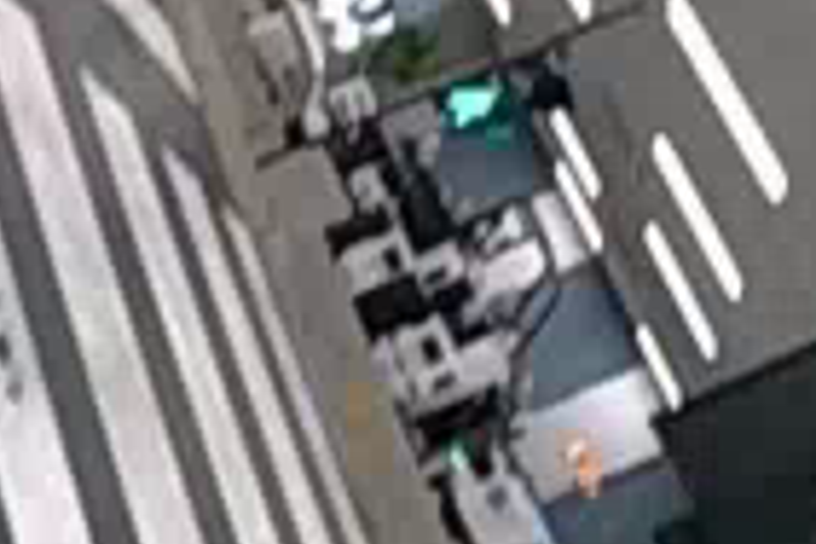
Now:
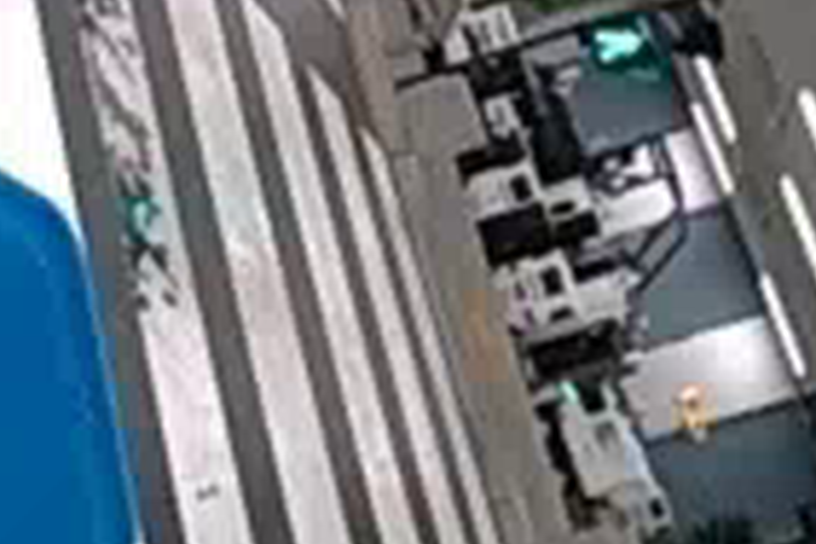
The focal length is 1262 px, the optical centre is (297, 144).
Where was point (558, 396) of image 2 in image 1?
[448, 466]
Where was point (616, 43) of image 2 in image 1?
[470, 104]
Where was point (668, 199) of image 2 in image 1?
[539, 258]
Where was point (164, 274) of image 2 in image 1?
[8, 368]
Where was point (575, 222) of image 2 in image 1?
[450, 289]
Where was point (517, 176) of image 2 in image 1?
[389, 247]
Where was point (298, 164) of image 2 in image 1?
[155, 248]
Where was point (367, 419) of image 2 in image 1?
[245, 504]
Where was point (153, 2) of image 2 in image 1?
out of view
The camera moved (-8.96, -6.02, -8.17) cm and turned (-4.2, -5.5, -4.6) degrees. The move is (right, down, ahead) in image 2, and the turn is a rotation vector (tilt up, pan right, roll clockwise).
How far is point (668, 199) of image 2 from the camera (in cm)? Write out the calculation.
Same point in image 1: (539, 258)
Lens distortion: small
With the camera's turn undone = (539, 258) rotated by (4.2, 5.5, 4.6) degrees = (659, 191)
Parallax in x = 659 - 668 = -9 px, too small to triangulate
Depth by eye ≈ 927.8 cm
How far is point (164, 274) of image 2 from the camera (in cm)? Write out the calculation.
Same point in image 1: (8, 368)
Lens distortion: small
With the camera's turn undone = (8, 368) rotated by (4.2, 5.5, 4.6) degrees = (122, 252)
Parallax in x = 122 - 164 = -42 px
Pixels from centre = 122 - 297 = -175 px
Depth = (focal length * move right - pixels from centre * move ahead) / parallax = (1262 * (-8.96) - (-175) * (-8.17)) / (-42) = (-11307.52 - 1429.75) / (-42) = -12737.27 / (-42) = 303.3 cm
